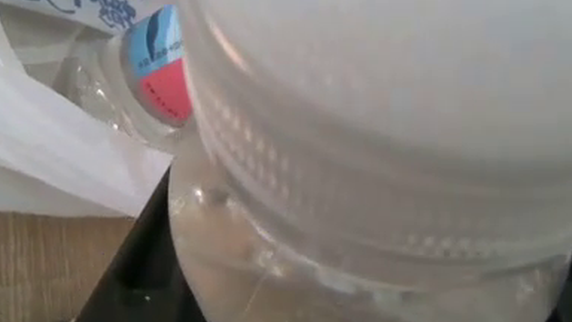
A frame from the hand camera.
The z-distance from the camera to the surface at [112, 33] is 27.6 cm.
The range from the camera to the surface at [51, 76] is 24.1 cm.
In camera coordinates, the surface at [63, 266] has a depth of 22.5 cm.
